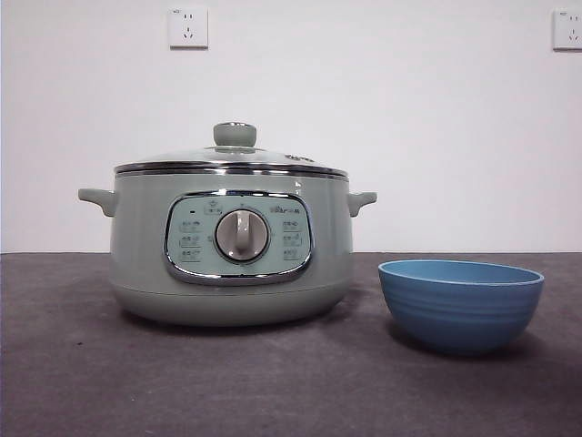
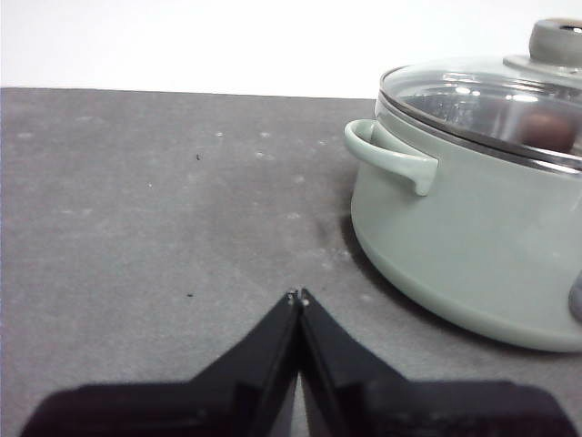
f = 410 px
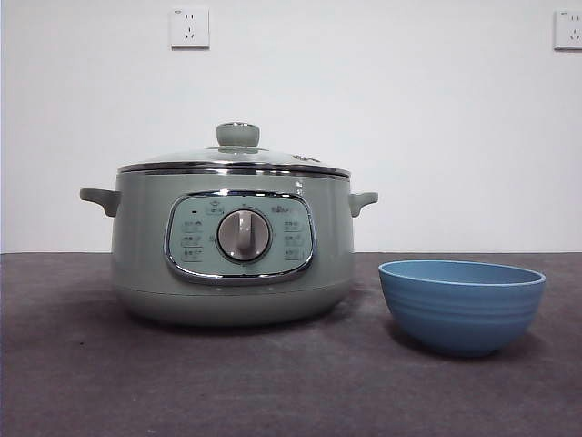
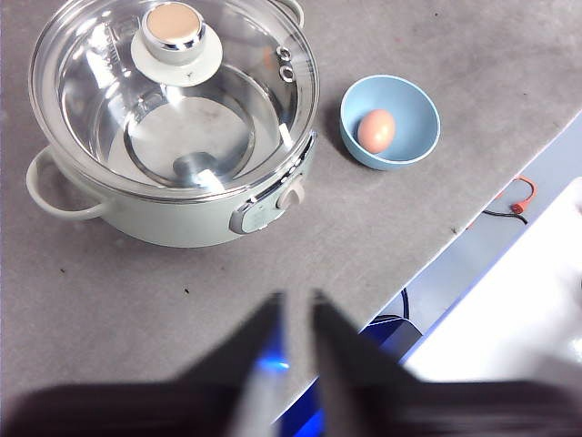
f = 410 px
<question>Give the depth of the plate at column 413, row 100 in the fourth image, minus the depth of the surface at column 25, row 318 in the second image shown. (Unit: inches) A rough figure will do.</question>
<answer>9 inches</answer>
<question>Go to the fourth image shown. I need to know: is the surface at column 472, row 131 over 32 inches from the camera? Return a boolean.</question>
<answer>False</answer>
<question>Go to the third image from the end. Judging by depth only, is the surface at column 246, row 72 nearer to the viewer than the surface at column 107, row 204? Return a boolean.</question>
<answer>False</answer>
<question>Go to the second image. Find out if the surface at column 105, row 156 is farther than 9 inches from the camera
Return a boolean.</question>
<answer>True</answer>
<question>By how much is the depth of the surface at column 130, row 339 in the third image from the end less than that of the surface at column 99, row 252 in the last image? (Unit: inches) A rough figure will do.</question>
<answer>7 inches</answer>
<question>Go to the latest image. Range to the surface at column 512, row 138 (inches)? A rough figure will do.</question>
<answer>22 inches</answer>
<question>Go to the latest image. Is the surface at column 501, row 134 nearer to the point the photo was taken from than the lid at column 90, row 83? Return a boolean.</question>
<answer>False</answer>
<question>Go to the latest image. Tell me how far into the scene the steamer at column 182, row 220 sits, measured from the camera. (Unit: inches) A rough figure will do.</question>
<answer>14 inches</answer>
